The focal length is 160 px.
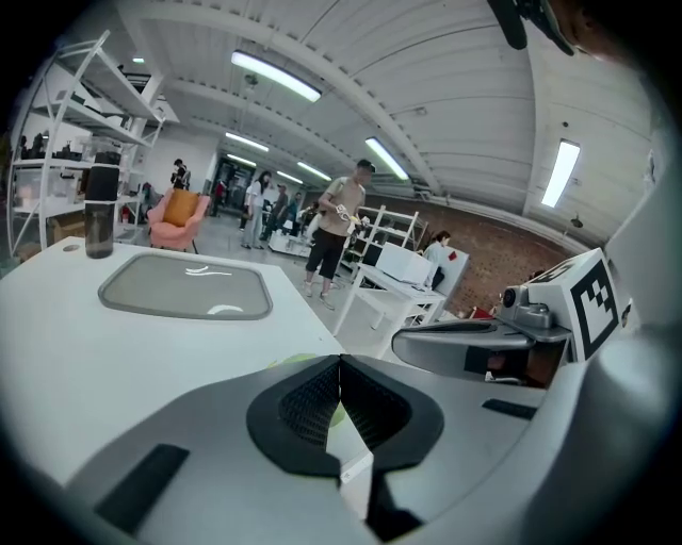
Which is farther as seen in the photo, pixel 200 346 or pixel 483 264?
pixel 483 264

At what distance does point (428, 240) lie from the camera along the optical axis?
3292mm

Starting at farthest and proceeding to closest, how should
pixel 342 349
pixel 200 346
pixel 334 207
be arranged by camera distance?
pixel 334 207, pixel 342 349, pixel 200 346

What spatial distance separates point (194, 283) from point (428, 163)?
3772 millimetres

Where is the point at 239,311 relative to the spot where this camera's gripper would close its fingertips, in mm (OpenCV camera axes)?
(-208, 24, 180)

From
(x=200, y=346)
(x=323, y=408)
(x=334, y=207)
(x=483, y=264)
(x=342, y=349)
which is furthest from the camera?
(x=483, y=264)

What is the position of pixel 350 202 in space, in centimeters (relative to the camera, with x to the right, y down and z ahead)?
(12.5, -79.7, 173.6)

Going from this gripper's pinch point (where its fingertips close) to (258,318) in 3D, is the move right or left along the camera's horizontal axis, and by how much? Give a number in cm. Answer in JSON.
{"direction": "left", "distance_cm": 16.9}

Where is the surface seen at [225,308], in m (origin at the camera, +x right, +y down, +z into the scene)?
(-0.227, 0.070, 0.280)

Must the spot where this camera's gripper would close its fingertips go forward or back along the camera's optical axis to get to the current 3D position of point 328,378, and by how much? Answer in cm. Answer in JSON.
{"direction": "back", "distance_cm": 2.6}

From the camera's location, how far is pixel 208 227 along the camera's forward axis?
3.378 metres

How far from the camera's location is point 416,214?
3.145 metres

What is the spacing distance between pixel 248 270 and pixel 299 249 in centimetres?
347.6

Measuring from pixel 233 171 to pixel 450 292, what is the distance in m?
7.172

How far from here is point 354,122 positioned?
2.250 metres

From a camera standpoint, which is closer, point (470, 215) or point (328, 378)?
point (328, 378)

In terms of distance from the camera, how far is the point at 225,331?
23.4 centimetres

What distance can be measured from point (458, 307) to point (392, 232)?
2166mm

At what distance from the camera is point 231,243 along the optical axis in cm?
301.9

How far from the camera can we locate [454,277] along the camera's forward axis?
2.517 m

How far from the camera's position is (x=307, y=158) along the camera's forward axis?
4477 millimetres

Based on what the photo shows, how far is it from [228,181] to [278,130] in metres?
2.824

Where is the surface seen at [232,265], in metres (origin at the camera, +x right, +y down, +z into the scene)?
(-0.340, -0.024, 0.464)

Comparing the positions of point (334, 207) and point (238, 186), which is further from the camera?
point (238, 186)

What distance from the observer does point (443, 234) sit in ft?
6.911

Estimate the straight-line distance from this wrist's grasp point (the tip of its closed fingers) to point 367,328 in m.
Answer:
2.046

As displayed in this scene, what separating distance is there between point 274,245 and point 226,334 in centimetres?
356.3
